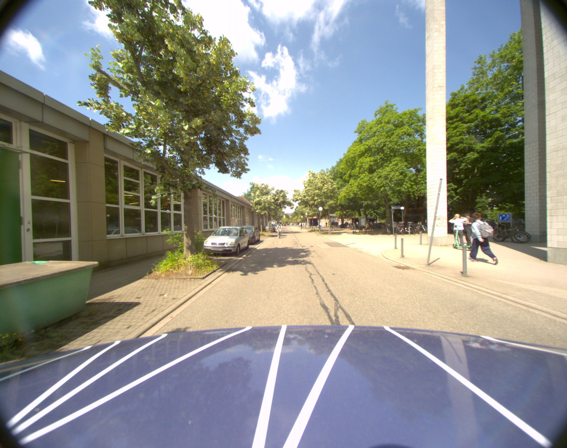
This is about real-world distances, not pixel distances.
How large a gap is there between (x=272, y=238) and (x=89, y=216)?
17.7 metres

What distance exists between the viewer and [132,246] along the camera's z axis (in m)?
8.39

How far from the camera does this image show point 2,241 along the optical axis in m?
4.69

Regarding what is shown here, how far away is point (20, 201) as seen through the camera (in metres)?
5.00

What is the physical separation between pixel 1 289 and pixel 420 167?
24.0m

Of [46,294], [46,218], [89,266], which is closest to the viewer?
[46,294]

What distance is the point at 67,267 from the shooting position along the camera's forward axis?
616 centimetres

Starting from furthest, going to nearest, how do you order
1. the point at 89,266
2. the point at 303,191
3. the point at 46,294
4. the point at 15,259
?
the point at 303,191 > the point at 89,266 > the point at 15,259 > the point at 46,294

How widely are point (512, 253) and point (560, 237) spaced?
287cm

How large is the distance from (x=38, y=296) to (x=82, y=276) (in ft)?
1.88

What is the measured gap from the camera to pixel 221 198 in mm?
19759

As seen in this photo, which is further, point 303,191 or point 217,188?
point 303,191

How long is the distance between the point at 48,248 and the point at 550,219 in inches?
641

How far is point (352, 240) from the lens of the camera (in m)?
17.6

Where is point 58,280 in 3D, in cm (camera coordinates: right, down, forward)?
(-351, 84, 309)

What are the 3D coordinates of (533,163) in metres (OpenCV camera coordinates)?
(13.96, -3.50, 11.18)

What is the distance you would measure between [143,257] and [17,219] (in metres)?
4.35

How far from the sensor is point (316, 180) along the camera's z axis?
2685cm

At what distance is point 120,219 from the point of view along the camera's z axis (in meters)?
7.98

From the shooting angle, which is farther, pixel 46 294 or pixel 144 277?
pixel 144 277

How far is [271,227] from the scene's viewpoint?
3810 centimetres

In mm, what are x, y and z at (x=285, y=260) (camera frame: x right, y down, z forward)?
(26, 1612, 9351)

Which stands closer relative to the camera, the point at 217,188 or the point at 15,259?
the point at 15,259
